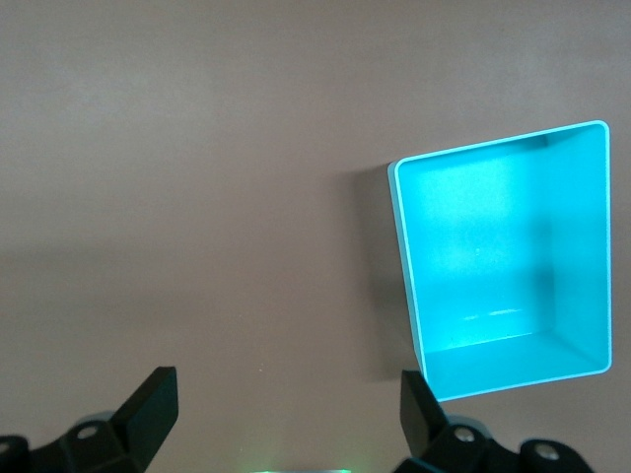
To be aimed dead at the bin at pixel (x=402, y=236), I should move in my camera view up.
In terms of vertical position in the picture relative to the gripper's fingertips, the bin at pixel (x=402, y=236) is further up.
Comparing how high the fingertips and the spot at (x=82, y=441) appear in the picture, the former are higher.
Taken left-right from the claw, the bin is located 12.4 cm right.
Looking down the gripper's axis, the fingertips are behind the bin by 33.3 cm.
